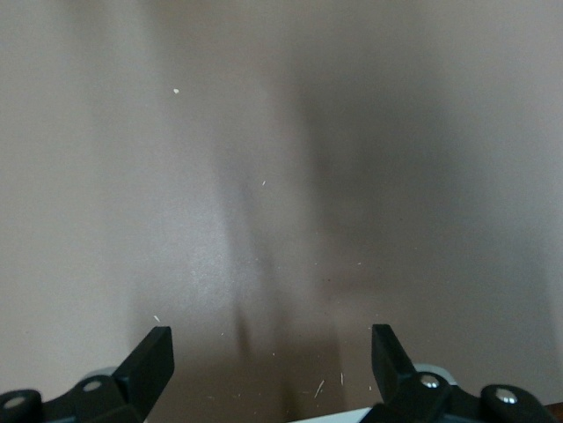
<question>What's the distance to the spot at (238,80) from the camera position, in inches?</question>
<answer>11.1 inches from the camera.</answer>
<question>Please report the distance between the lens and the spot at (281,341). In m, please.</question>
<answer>Depth: 0.287 meters.</answer>
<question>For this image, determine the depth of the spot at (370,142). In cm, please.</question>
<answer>Looks like 28.4 centimeters.</answer>
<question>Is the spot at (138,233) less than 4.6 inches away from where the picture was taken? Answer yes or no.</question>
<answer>No.</answer>
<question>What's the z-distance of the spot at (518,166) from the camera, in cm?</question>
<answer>The camera is 28.7 centimeters from the spot at (518,166).</answer>
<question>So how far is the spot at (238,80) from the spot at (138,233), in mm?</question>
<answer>Estimated: 152 millimeters.</answer>
